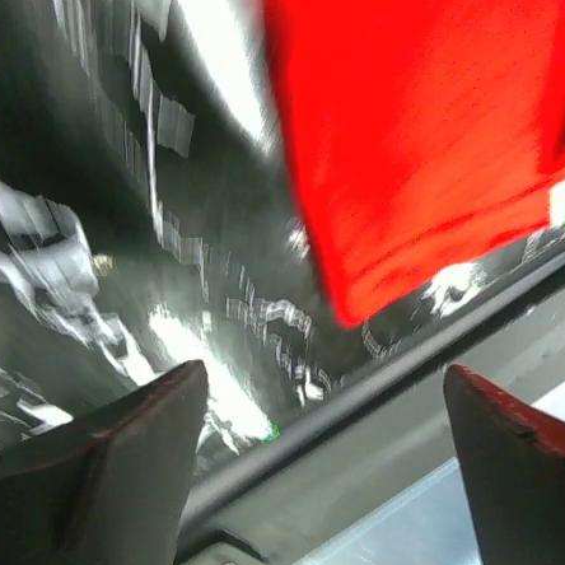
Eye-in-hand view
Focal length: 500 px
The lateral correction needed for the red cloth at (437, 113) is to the right.
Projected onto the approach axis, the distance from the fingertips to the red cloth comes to 7 centimeters.
